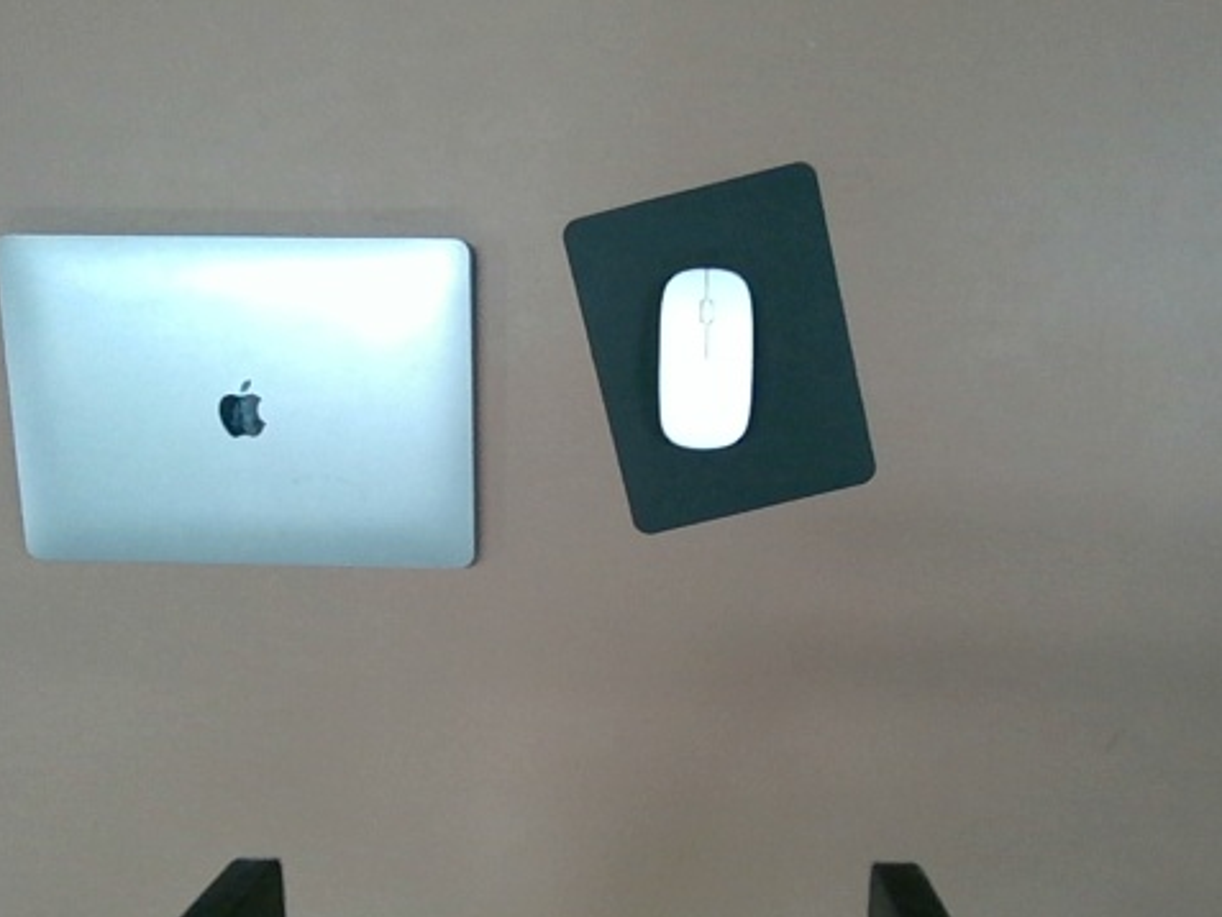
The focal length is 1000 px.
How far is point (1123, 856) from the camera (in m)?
0.706
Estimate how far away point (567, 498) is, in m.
0.662
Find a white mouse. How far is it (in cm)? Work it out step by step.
Pixel: (708, 316)
Edges: (705, 267), (705, 449)
Size in the image = 449 - 267 = 182 px
Real size ≈ 11.3 cm
Distance from the camera = focal length * real size / size in the image = 1000 * 11.3 / 182 = 62.1 cm
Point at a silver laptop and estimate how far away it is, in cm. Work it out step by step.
Pixel: (229, 398)
Edges: (11, 400), (472, 400)
Size in the image = 472 - 11 = 461 px
Real size ≈ 30.5 cm
Distance from the camera = focal length * real size / size in the image = 1000 * 30.5 / 461 = 66.2 cm
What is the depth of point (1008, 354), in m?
0.642
